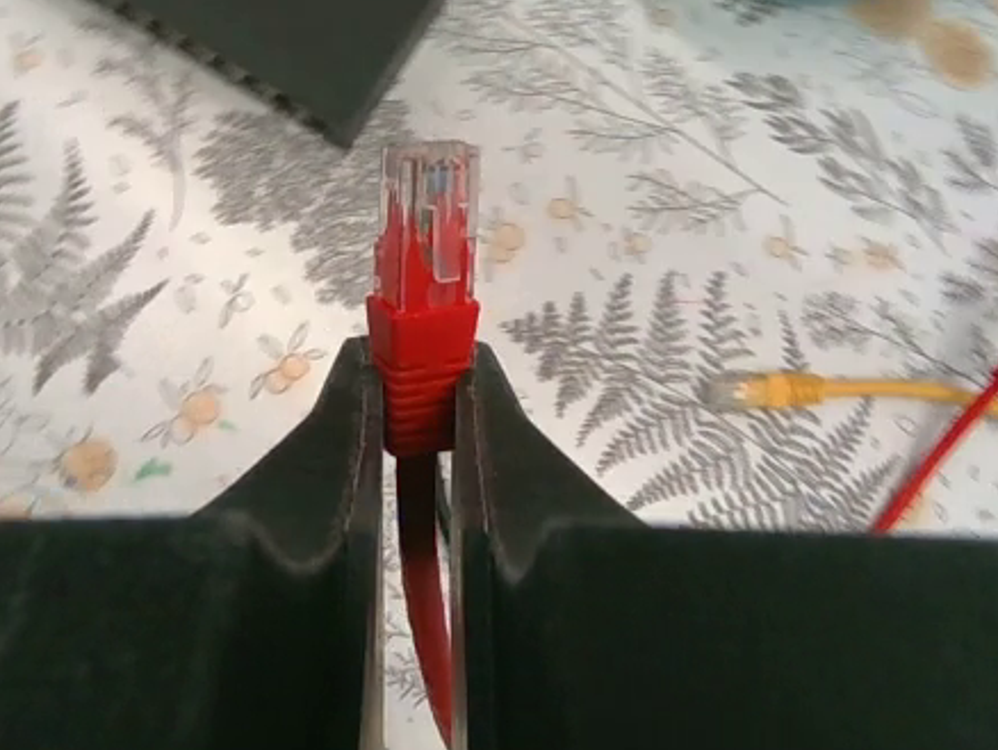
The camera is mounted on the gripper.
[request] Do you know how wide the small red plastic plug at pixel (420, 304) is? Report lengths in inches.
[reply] Roughly 0.5 in.
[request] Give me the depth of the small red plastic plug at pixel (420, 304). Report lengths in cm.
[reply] Roughly 11.8 cm.
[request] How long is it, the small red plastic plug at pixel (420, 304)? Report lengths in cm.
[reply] Roughly 4.3 cm.
